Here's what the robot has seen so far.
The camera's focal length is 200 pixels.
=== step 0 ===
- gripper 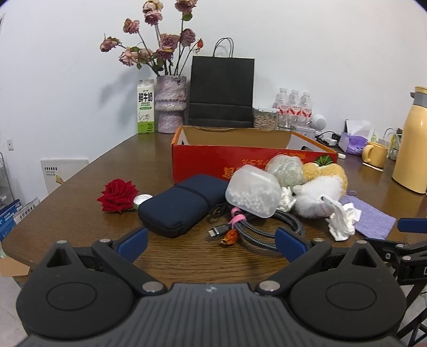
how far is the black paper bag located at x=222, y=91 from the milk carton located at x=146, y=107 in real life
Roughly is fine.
33 cm

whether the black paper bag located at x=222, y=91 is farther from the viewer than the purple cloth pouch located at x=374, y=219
yep

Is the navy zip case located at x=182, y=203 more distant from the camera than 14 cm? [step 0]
yep

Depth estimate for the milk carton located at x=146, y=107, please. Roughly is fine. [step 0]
Depth: 79 cm.

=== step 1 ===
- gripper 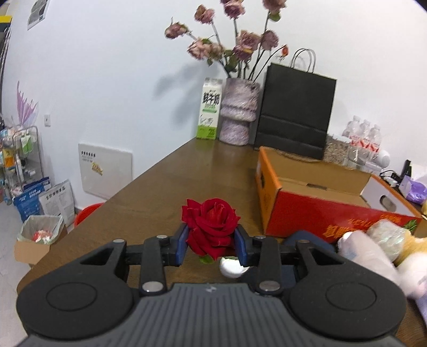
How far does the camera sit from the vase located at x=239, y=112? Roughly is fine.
I'd estimate 68 cm.

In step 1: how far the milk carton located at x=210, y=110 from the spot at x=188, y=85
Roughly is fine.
Roughly 19 cm in a straight line.

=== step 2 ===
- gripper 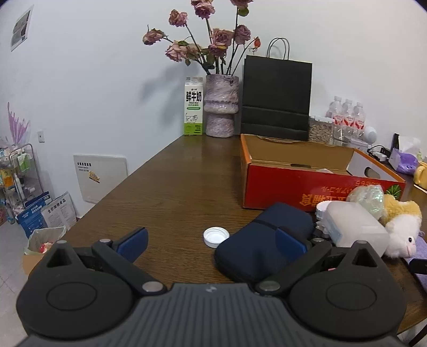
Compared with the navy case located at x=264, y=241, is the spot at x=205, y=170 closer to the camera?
nope

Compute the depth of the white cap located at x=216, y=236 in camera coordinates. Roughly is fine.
Approximately 23 cm.

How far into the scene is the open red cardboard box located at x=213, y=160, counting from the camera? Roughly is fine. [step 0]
The camera is 35 cm from the open red cardboard box located at x=213, y=160.

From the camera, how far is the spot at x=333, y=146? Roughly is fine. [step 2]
47 cm from the camera.

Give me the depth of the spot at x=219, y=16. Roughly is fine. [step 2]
It's roughly 68 cm from the lens.

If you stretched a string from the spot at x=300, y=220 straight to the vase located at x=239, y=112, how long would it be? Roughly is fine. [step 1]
52 cm or so.

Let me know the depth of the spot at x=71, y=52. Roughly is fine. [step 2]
I'd estimate 81 cm.

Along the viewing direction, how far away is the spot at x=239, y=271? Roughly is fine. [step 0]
Around 18 cm.

